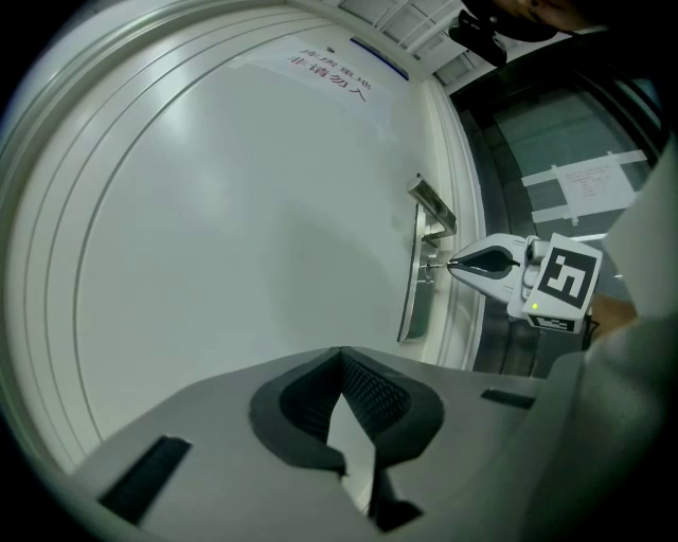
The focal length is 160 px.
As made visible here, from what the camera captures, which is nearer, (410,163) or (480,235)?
(410,163)

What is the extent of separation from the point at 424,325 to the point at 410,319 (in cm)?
4.5

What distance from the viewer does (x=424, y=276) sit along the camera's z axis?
0.843ft

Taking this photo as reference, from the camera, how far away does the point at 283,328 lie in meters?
0.158

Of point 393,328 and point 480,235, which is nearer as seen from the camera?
point 393,328

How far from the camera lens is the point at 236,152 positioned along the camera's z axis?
5.41 inches

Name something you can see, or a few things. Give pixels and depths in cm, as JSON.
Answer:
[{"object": "door lock", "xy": [411, 308], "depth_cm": 24.2}, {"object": "key", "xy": [452, 263], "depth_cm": 21.3}]

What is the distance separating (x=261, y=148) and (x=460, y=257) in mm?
307

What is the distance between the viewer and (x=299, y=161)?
0.567 feet

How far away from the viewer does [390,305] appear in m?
0.231

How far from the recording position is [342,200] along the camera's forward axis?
7.85 inches

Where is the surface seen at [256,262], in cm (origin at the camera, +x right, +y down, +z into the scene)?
(-8.2, -0.8, 14.9)

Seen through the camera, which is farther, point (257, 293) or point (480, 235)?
point (480, 235)

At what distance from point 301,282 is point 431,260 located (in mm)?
234

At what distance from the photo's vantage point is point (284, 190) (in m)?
0.164

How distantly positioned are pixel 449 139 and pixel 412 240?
0.432 m

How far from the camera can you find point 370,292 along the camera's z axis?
0.702ft

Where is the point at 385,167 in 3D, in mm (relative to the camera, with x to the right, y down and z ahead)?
(82, -179, 244)
